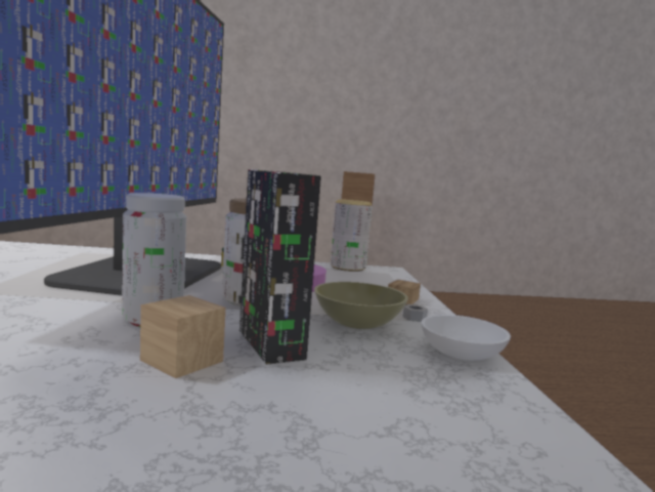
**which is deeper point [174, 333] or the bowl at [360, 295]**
bowl at [360, 295]

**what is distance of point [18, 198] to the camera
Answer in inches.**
17.0

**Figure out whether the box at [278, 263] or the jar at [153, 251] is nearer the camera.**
box

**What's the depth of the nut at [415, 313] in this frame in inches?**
22.3

